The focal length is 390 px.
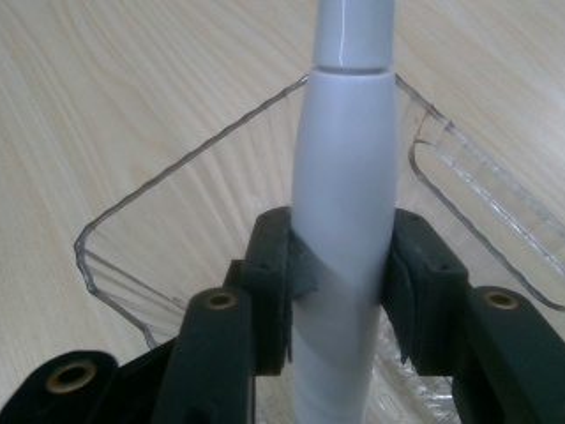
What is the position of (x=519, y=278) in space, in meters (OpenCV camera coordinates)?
(0.120, 0.034, 0.188)

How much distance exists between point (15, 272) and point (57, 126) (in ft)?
0.319

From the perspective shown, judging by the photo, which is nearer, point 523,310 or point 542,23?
point 523,310

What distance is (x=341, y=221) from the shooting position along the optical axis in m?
0.085

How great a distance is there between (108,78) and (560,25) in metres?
0.320

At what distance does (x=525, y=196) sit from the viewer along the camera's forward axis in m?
0.207

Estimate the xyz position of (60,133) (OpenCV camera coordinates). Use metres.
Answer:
(-0.140, -0.050, 0.249)

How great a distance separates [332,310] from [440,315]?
0.027 m

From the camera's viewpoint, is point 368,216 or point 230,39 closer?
point 368,216

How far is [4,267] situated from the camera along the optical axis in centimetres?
21.1

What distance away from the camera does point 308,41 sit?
0.271 meters

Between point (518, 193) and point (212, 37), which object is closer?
point (518, 193)

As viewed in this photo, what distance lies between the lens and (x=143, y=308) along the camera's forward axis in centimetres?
19.6

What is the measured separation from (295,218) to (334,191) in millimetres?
13

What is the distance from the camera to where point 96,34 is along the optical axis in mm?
289

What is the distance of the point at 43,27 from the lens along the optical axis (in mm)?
296

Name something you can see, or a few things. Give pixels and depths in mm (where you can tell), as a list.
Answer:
- white electric toothbrush (343, 219): 84 mm
- clear plastic container (491, 212)

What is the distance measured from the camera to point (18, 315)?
19.9 centimetres
